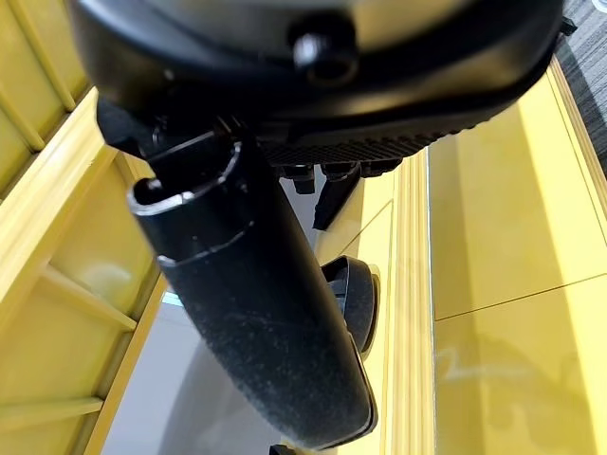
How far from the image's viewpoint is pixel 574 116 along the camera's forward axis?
0.614 metres

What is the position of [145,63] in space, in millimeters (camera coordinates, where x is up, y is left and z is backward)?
(34, 31, -56)

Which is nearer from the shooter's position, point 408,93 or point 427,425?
point 408,93

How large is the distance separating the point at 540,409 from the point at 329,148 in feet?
2.123

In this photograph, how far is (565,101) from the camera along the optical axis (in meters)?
0.634

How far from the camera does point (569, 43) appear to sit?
85.1 centimetres

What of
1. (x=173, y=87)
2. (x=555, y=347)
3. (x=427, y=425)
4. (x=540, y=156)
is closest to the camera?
(x=173, y=87)

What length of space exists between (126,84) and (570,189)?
744 mm

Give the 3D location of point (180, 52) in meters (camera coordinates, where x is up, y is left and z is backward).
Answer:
(0.035, 0.024, -0.055)

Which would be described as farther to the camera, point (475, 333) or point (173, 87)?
point (475, 333)

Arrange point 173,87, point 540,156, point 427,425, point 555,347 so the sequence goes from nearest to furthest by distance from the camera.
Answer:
point 173,87
point 427,425
point 555,347
point 540,156

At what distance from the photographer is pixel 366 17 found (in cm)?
5.3

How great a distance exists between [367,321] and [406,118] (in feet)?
1.073

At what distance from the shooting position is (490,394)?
0.563 meters

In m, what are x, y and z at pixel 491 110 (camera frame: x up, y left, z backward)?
(0.029, -0.044, -0.067)

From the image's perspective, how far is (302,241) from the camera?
0.232 ft

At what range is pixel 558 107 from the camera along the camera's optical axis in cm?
63.5

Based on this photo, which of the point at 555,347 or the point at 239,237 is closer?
the point at 239,237

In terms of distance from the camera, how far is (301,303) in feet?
0.225

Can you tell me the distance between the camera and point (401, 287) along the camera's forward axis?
35.6 centimetres

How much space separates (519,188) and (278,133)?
781mm

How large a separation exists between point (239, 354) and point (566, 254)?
0.676 meters

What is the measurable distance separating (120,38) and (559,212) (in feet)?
2.422
